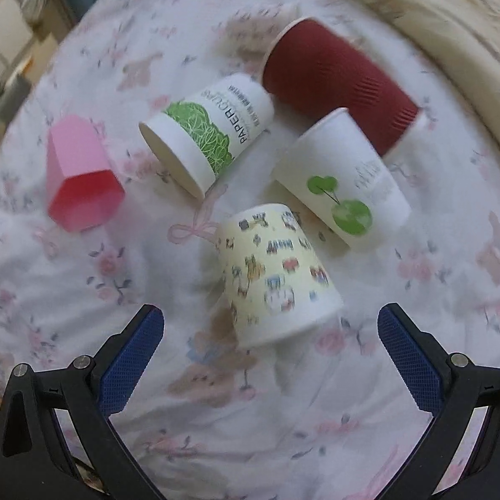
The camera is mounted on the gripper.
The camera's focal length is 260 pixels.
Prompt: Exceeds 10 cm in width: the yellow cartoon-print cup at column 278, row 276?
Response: No

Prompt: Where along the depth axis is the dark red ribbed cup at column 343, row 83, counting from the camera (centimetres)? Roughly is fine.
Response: Approximately 16 cm

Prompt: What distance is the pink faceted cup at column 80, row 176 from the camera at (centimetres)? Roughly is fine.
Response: Approximately 14 cm

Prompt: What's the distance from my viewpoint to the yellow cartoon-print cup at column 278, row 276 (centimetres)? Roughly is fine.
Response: Approximately 13 cm

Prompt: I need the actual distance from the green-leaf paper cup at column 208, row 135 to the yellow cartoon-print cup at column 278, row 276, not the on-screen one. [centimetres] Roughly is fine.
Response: Approximately 10 cm

